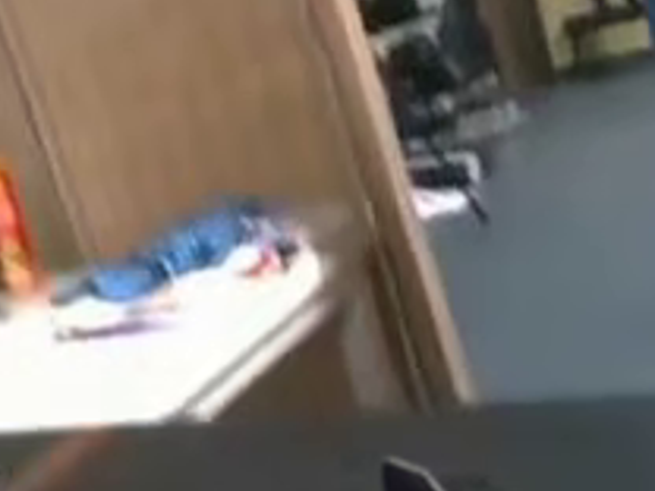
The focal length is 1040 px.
Question: Who's closer to the camera, the spot at (269, 479) or the spot at (521, 281)? Reply in plain English.
Answer: The spot at (269, 479).

Question: What's the z-distance of the spot at (136, 149) from the camera (m)? Reply in plain English.
Answer: Around 1.65 m.

Question: In this photo, does the spot at (39, 14) lie less than 1 m from the point the shot was taken from? Write 1 for yes and 0 for no.
Answer: 0

Question: Estimate depth: the spot at (530, 382). Answer in m. Reply in plain English.
Answer: The depth is 2.80 m.

